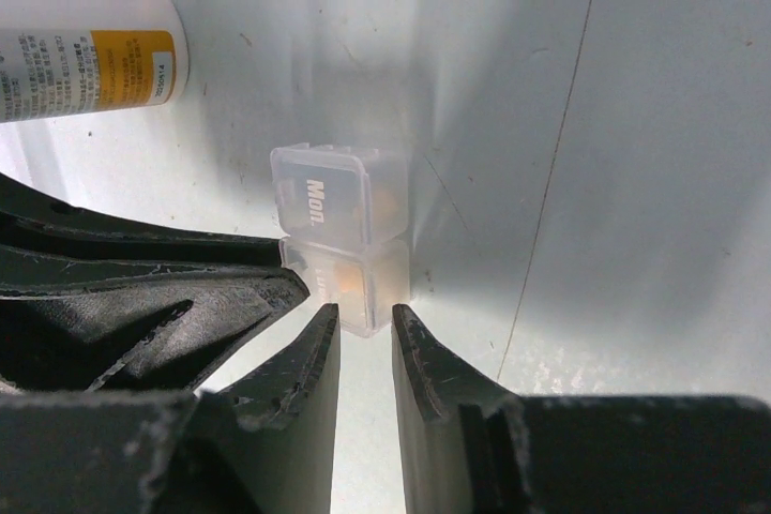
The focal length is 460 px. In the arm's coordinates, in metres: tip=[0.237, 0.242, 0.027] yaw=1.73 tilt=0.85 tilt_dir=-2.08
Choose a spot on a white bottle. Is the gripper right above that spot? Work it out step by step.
White bottle: pixel (16, 59)
Spot straight below the gripper: (367, 311)
Error right in the picture ≈ -0.111 m
Error up in the picture ≈ 0.076 m
Picture right, in the arm's axes = (cos(yaw), sin(yaw)) = (cos(1.73), sin(1.73)) = (-0.159, 0.987)
Picture up, in the arm's axes = (-sin(yaw), cos(yaw)) = (-0.987, -0.159)
Move = error right · picture right + error up · picture up = -0.111 · (-0.159, 0.987) + 0.076 · (-0.987, -0.159) = (-0.057, -0.122) m
Goal = tip + move = (0.237, 0.242) + (-0.057, -0.122) = (0.180, 0.120) m
Distance to move = √((-0.057)² + (-0.122)²) = 0.135 m
Lined up (within 0.02 m)? 0.135 ≥ 0.02, so no
